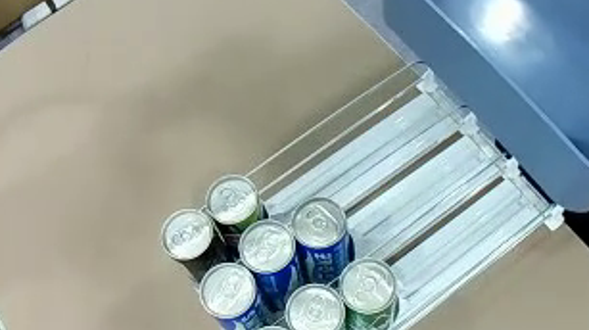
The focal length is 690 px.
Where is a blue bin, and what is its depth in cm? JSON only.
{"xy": [545, 16], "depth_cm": 61.7}
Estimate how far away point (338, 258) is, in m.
0.652
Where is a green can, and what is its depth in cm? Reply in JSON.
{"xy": [369, 284], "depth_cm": 60.6}
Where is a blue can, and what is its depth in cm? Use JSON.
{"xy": [267, 242], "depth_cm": 62.2}
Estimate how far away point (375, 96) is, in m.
0.847
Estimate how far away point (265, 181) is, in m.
0.804
